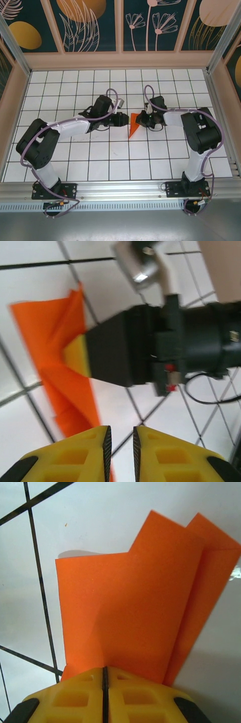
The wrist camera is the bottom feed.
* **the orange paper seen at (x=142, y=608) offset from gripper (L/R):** right: 1.3 cm
